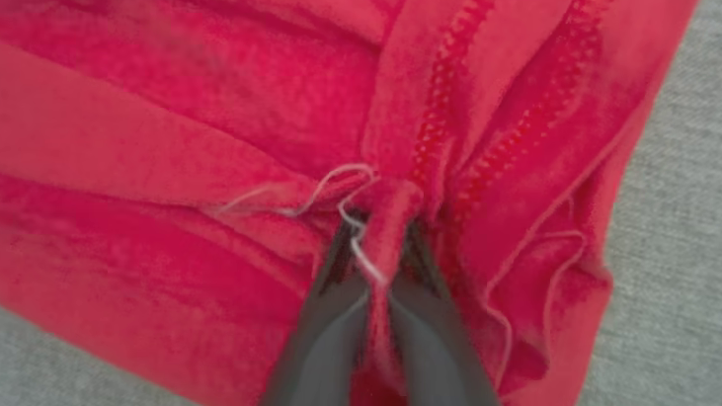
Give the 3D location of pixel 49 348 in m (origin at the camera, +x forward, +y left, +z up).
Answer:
(0.127, 0.082, -0.038)

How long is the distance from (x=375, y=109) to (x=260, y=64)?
0.032 metres

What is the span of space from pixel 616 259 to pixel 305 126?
73 mm

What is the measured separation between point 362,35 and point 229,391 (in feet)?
0.288

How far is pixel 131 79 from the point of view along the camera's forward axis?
121mm

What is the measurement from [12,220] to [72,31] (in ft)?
0.175

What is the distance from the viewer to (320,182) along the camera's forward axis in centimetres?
10.8

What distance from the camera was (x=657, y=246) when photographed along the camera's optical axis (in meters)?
0.100

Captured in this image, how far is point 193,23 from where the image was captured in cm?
11.5

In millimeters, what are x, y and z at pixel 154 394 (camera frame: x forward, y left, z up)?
(121, 51, -47)

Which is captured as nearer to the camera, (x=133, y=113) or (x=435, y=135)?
(x=435, y=135)

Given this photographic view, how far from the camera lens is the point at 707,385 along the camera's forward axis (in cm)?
9.8

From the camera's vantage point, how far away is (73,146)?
121mm

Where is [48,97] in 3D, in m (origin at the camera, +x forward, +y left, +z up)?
(0.123, 0.082, 0.028)

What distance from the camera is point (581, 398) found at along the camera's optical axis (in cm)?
10.2

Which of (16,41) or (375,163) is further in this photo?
(16,41)

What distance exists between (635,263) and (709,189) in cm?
2.1

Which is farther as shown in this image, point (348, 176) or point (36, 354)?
point (36, 354)

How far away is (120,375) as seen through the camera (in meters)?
0.123

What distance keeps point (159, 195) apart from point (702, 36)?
0.127 m

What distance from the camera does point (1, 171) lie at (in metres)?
0.126
